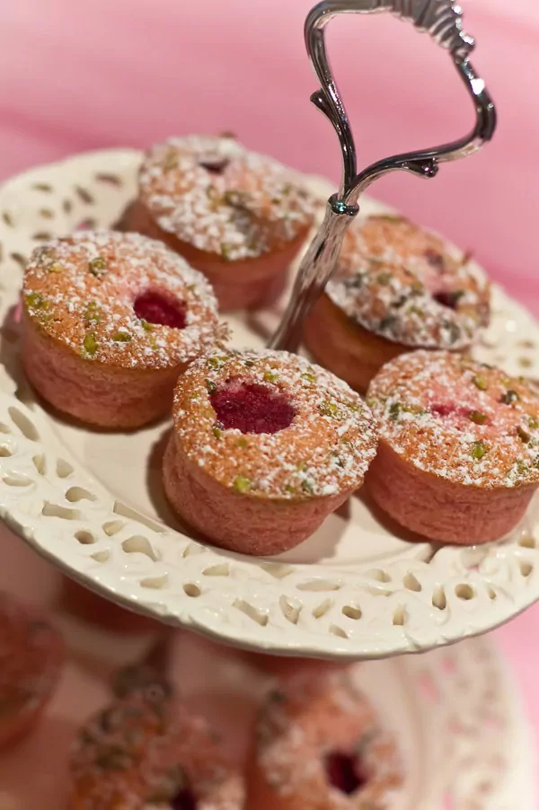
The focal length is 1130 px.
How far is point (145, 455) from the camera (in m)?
0.366
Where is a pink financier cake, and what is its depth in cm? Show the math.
Pixel: (264, 448)
Edge pixels: (167, 493), (363, 403)
Span in the image = √((363 − 167)² + (493 − 403)²) = 216 px
True span ≈ 6.5 cm
Depth = focal length × true span / span in the image = 1130 × 6.5 / 216 = 34.0 cm
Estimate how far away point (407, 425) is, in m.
0.359
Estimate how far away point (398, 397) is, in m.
0.366
